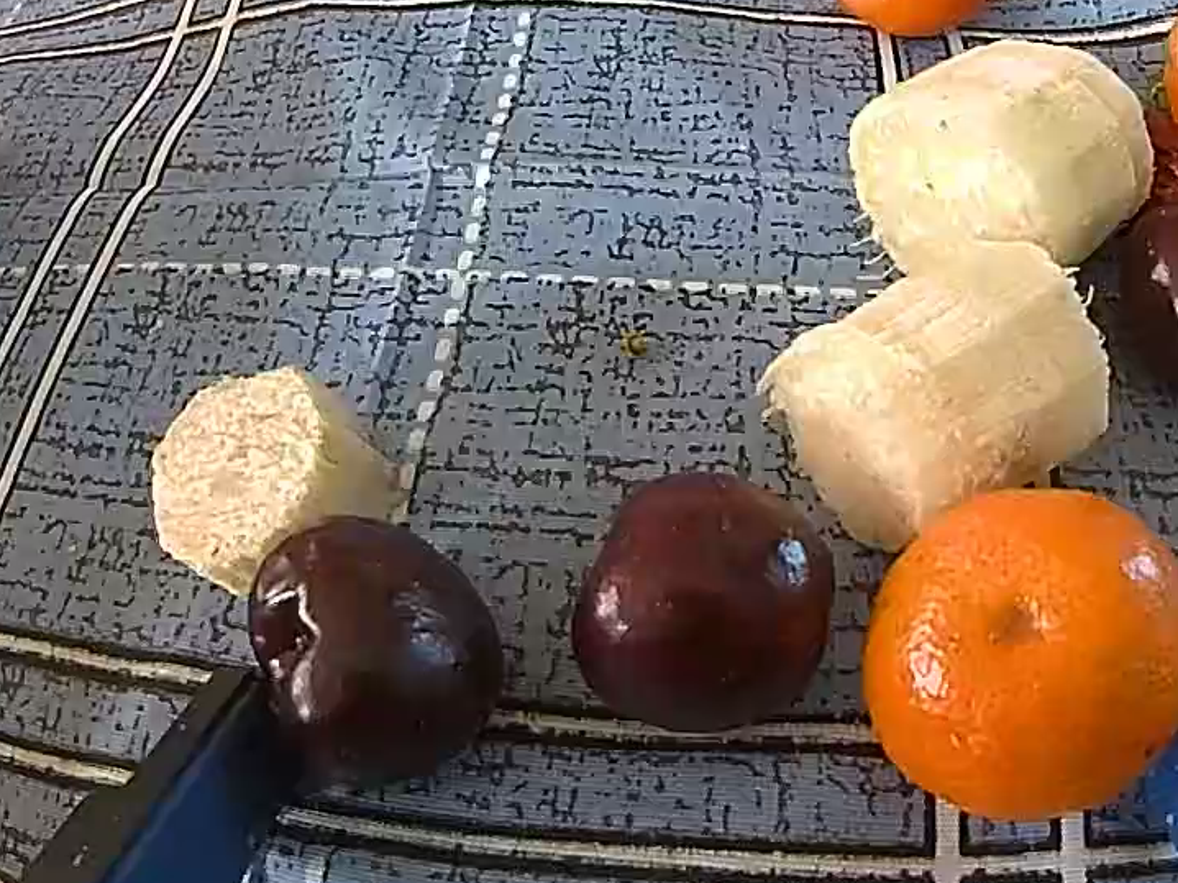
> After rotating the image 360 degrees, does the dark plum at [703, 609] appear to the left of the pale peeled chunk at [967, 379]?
yes
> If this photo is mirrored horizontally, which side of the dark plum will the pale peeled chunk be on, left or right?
left
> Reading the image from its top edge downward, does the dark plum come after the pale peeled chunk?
yes
